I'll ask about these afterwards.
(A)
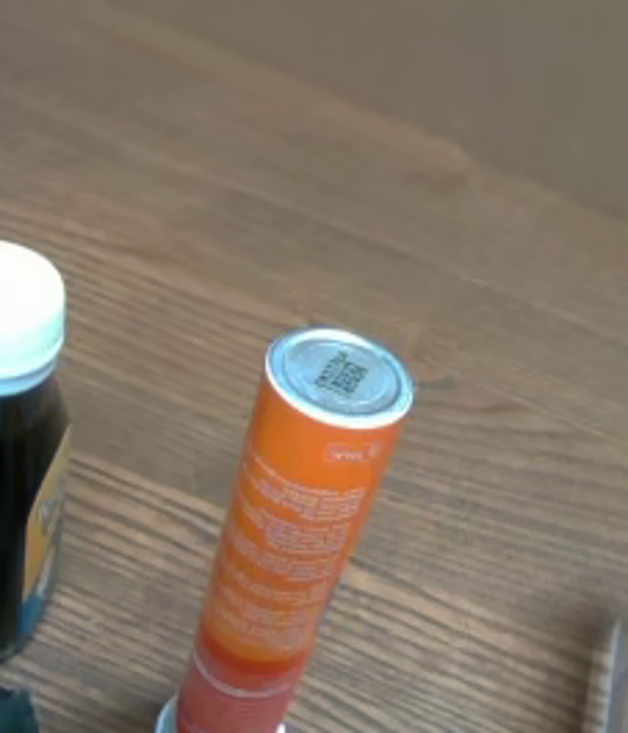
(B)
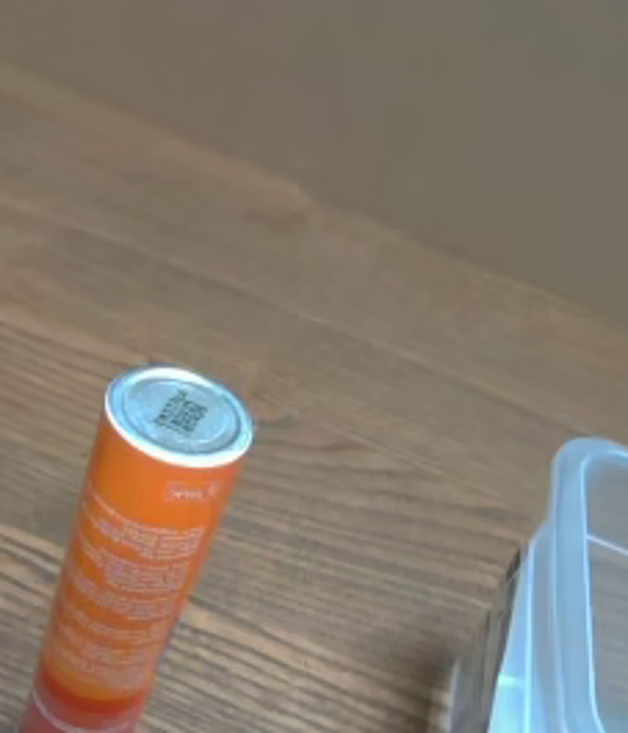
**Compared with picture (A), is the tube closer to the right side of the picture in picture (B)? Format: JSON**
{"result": "no"}

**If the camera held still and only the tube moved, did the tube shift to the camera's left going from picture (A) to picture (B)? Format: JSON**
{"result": "yes"}

